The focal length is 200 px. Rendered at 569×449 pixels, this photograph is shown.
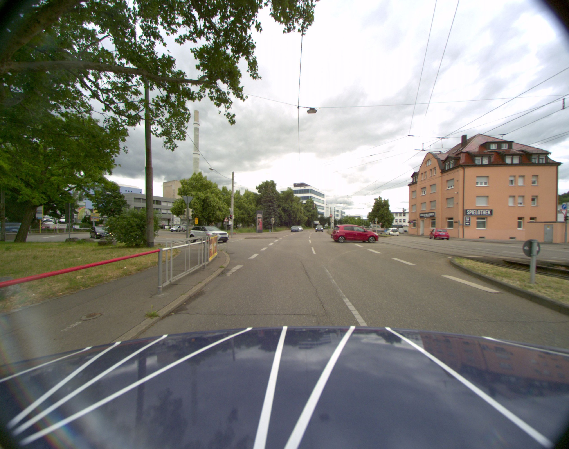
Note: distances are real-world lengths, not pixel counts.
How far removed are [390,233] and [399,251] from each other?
94.3 feet

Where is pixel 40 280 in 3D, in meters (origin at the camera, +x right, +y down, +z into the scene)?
(-6.53, 1.43, 5.33)

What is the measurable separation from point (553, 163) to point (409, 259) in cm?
4332

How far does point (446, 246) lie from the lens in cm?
1705

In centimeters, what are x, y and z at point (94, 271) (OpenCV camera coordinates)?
(-606, 142, 635)

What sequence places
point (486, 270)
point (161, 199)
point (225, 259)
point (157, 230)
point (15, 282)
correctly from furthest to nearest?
point (161, 199) → point (157, 230) → point (225, 259) → point (486, 270) → point (15, 282)

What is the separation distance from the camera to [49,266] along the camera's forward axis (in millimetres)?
7186

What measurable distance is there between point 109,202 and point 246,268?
5509 cm

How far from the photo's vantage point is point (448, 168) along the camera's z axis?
35477mm

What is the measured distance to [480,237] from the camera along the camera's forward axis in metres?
32.6

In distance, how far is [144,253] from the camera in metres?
10.4

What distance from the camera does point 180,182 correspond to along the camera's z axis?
44382mm

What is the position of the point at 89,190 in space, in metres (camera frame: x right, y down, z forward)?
(-20.80, -3.80, 21.19)

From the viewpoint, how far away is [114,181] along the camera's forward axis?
73.3 feet

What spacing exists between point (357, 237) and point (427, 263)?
7705mm

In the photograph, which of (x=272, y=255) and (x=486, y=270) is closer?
(x=486, y=270)

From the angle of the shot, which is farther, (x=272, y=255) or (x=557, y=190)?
(x=557, y=190)

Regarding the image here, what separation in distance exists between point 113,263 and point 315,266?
798 cm

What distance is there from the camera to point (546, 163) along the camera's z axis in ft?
102

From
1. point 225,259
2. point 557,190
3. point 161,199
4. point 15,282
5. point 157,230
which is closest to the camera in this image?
point 15,282

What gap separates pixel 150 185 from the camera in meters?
12.2

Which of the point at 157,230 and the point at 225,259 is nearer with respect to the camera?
the point at 225,259

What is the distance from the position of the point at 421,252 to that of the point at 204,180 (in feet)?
141
